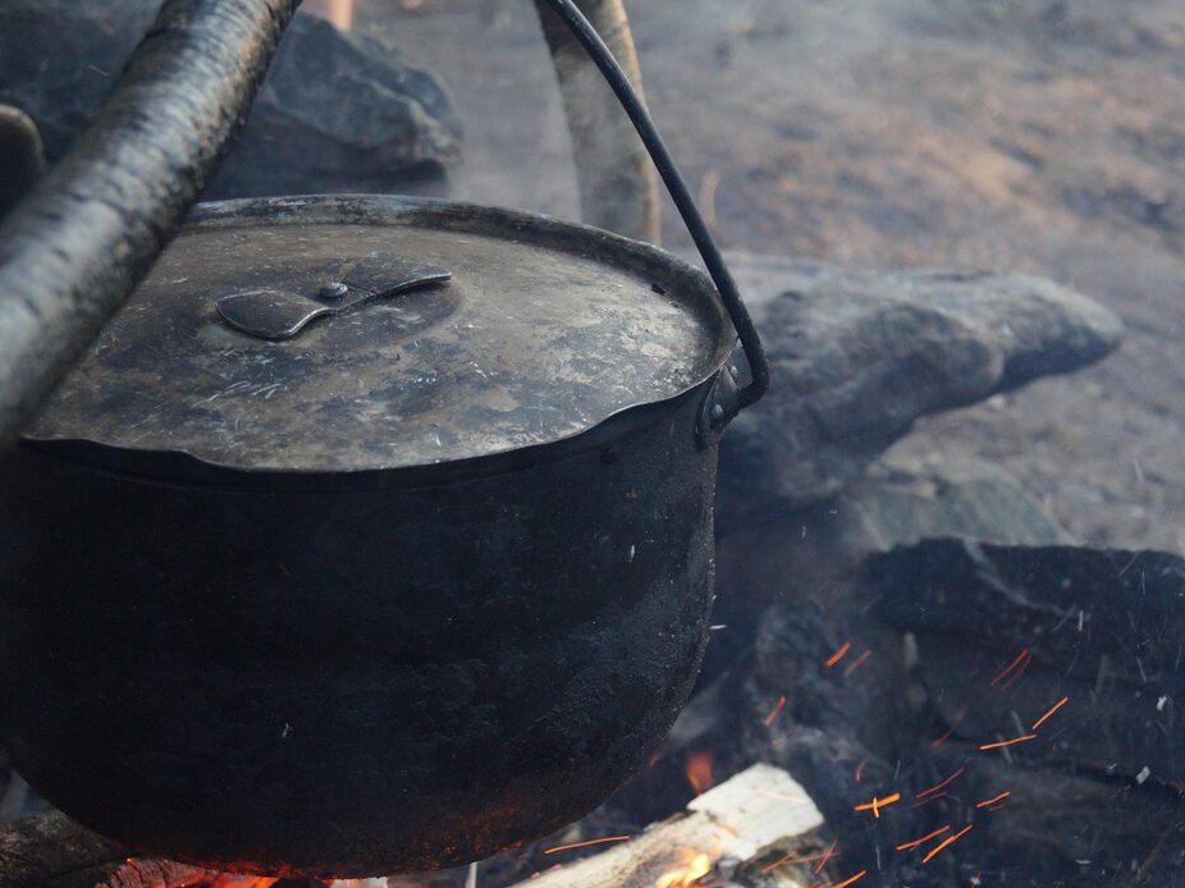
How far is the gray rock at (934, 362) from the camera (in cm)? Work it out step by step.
Endpoints: (752, 316), (1124, 332)
Real span ≈ 24.6 cm
Span in the image = √((1124 − 752)² + (332 − 316)²) = 372 px
Focal length ≈ 3620 px
Depth = focal length × real span / span in the image = 3620 × 24.6 / 372 = 239.4 cm
